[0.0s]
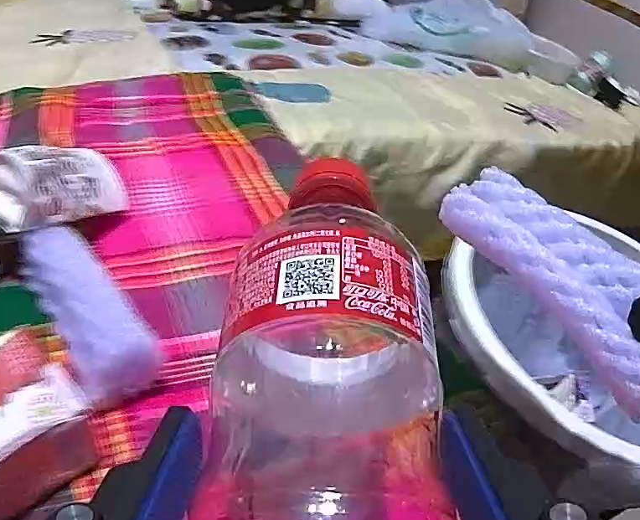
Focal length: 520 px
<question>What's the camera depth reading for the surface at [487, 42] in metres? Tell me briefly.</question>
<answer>Somewhere near 1.01 m.</answer>
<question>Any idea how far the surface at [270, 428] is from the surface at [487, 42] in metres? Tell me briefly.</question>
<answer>About 1.11 m, straight-line.</answer>
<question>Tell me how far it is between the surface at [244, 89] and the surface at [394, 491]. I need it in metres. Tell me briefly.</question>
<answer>Roughly 0.44 m in a straight line.</answer>
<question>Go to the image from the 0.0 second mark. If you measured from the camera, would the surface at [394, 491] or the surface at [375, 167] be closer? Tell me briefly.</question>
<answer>Looks like the surface at [394, 491].</answer>
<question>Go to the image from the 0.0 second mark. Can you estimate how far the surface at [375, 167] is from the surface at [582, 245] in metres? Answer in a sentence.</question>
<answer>It comes to 0.48 m.</answer>
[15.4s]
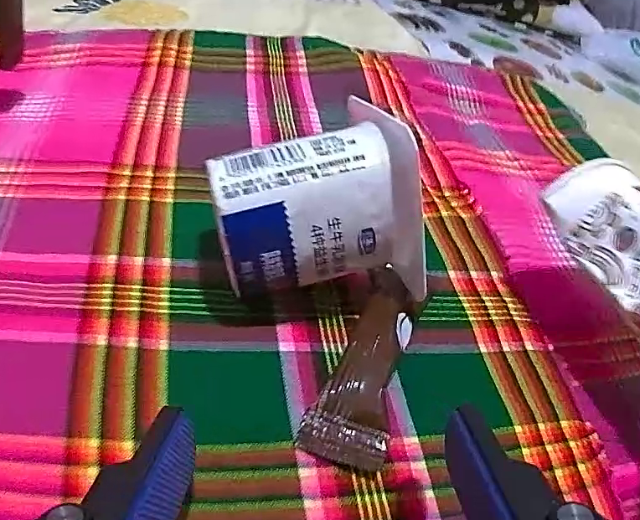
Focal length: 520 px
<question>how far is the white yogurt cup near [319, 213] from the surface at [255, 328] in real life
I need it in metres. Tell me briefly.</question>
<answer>Approximately 0.05 m.</answer>
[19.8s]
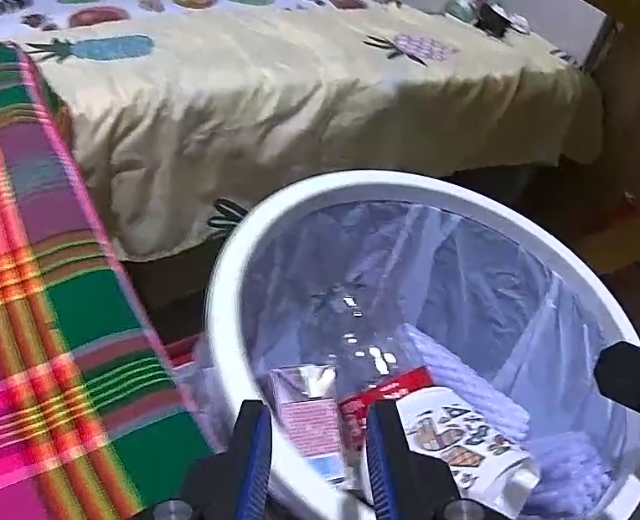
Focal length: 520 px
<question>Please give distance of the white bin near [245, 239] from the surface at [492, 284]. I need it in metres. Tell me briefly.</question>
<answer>Straight line: 0.18 m.</answer>
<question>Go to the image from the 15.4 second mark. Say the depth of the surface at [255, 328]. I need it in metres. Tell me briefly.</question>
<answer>0.17 m, roughly.</answer>
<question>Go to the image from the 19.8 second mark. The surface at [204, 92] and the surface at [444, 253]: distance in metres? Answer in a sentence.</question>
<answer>My estimate is 0.33 m.</answer>
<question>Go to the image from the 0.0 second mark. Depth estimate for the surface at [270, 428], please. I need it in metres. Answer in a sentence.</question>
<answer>I'd estimate 0.10 m.</answer>
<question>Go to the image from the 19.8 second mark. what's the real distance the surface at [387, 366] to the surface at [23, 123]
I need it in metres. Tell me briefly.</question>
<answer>Straight line: 0.27 m.</answer>
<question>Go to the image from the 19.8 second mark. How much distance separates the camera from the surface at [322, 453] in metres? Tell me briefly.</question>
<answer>0.26 m or so.</answer>
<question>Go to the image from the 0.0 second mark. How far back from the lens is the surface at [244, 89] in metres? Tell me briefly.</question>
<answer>About 0.47 m.</answer>
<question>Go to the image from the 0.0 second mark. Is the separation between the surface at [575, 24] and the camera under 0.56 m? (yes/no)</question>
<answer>no</answer>
